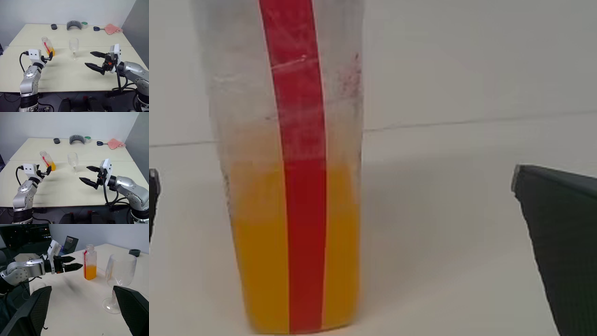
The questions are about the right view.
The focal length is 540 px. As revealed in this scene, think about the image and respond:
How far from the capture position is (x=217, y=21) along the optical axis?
0.410 ft

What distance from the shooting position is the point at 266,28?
0.126 meters

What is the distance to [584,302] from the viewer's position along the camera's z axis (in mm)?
87

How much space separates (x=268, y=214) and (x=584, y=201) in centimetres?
9.6

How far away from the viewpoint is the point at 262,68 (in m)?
0.132

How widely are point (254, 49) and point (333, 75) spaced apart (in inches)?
0.84

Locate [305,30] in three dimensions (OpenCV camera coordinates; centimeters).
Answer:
(-1.7, -3.4, 12.9)

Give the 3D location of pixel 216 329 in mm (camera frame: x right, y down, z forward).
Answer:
(-55, 57, 185)

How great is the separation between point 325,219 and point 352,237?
14 mm

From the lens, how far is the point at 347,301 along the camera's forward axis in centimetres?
18.9

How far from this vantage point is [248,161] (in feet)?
0.486

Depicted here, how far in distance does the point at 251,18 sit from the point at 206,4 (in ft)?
0.037

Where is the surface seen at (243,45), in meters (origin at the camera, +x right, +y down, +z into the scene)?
(-0.032, -0.030, 0.129)

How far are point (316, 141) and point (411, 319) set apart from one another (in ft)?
0.267

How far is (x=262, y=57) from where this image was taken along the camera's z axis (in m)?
0.131

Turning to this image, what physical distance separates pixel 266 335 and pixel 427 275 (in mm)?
64

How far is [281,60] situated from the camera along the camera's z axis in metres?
0.132

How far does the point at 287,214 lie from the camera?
0.522 ft
